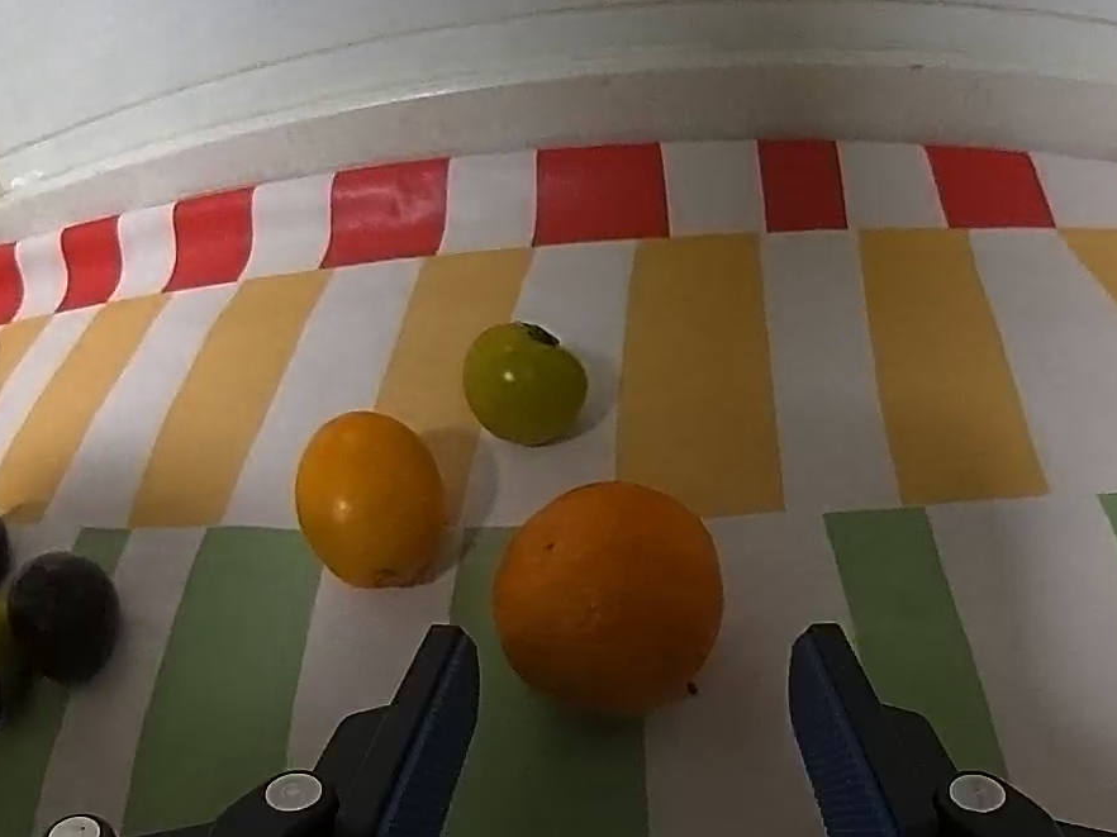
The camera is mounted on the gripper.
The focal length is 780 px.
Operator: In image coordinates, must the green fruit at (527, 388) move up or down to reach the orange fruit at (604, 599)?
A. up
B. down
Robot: B
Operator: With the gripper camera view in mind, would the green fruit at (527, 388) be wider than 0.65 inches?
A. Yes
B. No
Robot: A
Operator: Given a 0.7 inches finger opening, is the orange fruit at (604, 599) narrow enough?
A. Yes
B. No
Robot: B
